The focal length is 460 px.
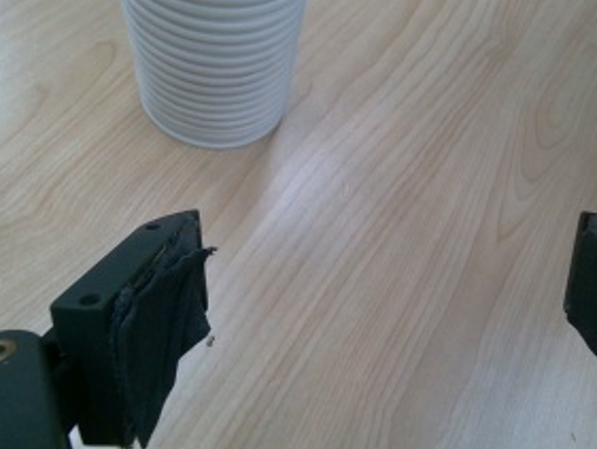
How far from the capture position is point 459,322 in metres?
0.203

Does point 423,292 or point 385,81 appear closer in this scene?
point 423,292

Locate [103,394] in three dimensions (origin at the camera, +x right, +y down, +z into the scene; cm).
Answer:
(-2.8, 2.5, 6.9)

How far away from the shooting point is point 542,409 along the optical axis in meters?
0.190

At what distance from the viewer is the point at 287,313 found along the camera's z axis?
0.635ft

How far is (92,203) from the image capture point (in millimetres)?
204

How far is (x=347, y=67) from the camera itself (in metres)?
0.267

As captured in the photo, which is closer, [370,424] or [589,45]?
[370,424]

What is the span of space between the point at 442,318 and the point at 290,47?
0.447 feet

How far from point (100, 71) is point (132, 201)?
7.6cm

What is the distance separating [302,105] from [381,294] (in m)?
0.110

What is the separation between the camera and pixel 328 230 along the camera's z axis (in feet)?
0.705

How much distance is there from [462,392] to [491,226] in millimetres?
87

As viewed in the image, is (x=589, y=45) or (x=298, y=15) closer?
(x=298, y=15)

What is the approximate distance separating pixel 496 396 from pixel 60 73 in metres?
0.251

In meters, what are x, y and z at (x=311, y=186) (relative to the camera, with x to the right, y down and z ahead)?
(0.007, -0.019, 0.225)

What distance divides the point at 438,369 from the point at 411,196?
85 millimetres

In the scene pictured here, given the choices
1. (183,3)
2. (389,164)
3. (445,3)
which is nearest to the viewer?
(183,3)

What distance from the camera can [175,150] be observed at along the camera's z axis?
0.731ft

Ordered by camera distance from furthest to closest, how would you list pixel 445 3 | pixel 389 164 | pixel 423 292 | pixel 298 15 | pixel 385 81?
1. pixel 445 3
2. pixel 385 81
3. pixel 389 164
4. pixel 423 292
5. pixel 298 15

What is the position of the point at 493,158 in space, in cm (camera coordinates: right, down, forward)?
(11.1, -3.7, 25.3)

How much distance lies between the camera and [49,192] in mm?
203

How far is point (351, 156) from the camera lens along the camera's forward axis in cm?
23.7
